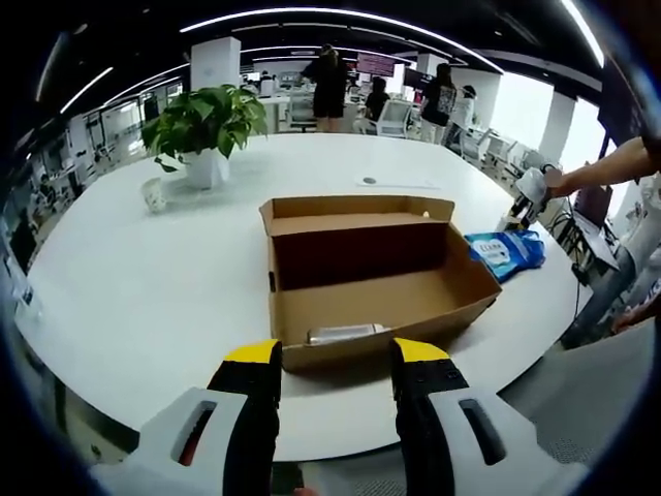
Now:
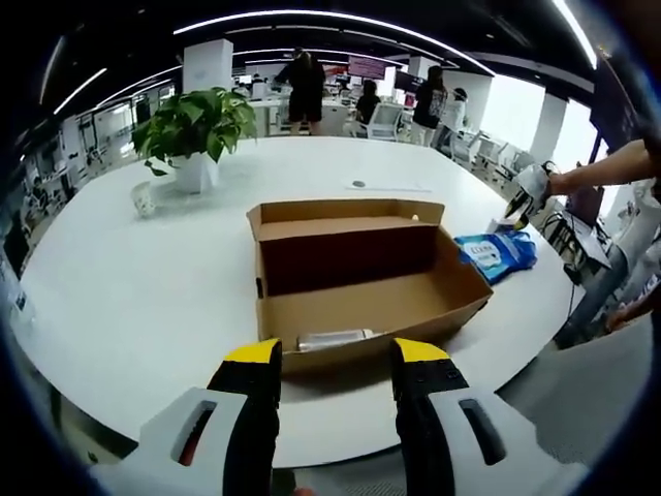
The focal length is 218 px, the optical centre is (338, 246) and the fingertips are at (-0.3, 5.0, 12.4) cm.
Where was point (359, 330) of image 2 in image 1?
[370, 325]
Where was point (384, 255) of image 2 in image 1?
[395, 251]
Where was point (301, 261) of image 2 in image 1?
[313, 256]
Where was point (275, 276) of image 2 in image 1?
[287, 270]
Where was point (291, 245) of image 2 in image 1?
[304, 240]
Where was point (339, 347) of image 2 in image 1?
[349, 341]
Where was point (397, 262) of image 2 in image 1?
[407, 259]
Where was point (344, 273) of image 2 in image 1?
[356, 268]
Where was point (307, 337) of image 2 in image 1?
[318, 331]
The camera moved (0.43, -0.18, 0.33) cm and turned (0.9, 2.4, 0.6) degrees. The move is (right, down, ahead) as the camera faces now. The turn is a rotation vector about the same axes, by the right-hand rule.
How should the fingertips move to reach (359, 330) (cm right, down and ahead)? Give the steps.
Same point in image 1: (370, 325)
Lens distortion: small
With the camera's turn undone = (370, 325) rotated by (-0.9, -2.4, -0.6) degrees = (362, 328)
Disparity in x = 362 − 359 = 3 px, too small to triangulate
Estimated depth ≈ 25.6 cm
Right of the camera ≈ 2.7 cm
Down from the camera ≈ 10.4 cm
From the fingertips = (right, down, depth) − fingertips = (2.7, 10.4, 25.6) − (-0.3, 5.0, 12.4) = (3.0, 5.4, 13.2) cm
Between the fingers? no
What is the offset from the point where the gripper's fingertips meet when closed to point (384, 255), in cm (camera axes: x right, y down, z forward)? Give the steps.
Same point in image 1: (395, 251)
Lens distortion: small
With the camera's turn undone = (395, 251) rotated by (-0.9, -2.4, -0.6) degrees = (385, 254)
Disparity in x = 385 − 384 = 1 px, too small to triangulate
Estimated depth ≈ 35.0 cm
Right of the camera ≈ 7.6 cm
Down from the camera ≈ 1.5 cm
From the fingertips = (right, down, depth) − fingertips = (7.6, 1.5, 35.0) − (-0.3, 5.0, 12.4) = (7.9, -3.5, 22.6) cm
Between the fingers? no
